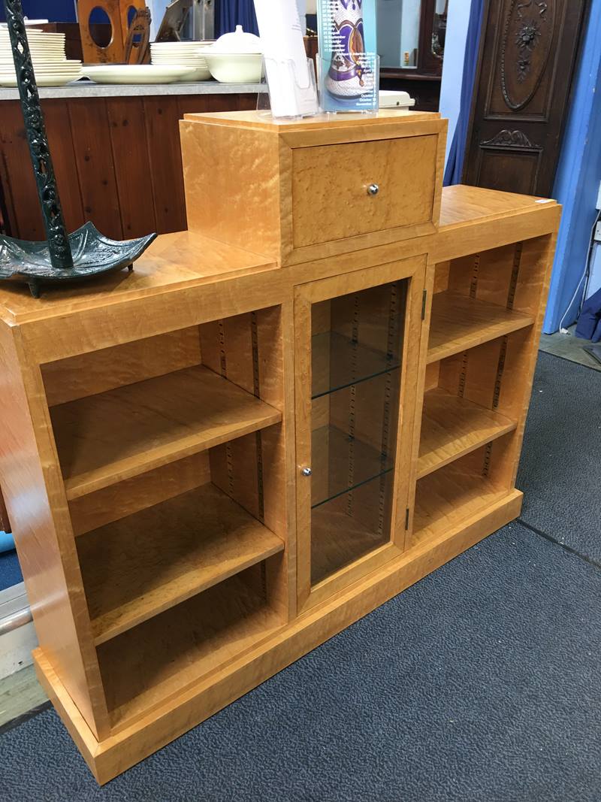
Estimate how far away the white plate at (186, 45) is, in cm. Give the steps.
Edge pixels: (150, 45), (212, 43)
Actual span ≈ 18.2 cm
Span in the image = √((212 − 150)² + (45 − 43)²) = 62 px
Focal length ≈ 640 px
Distance = focal length × actual span / span in the image = 640 × 18.2 / 62 = 187.9 cm
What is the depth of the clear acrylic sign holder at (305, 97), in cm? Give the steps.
Edge pixels: (256, 96), (317, 95)
Actual span ≈ 11.6 cm
Span in the image = √((317 − 256)² + (96 − 95)²) = 61 px
Distance = focal length × actual span / span in the image = 640 × 11.6 / 61 = 121.7 cm
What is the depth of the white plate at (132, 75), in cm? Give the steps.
Edge pixels: (82, 74), (193, 74)
Actual span ≈ 31.3 cm
Span in the image = 193 − 82 = 111 px
Distance = focal length × actual span / span in the image = 640 × 31.3 / 111 = 180.5 cm
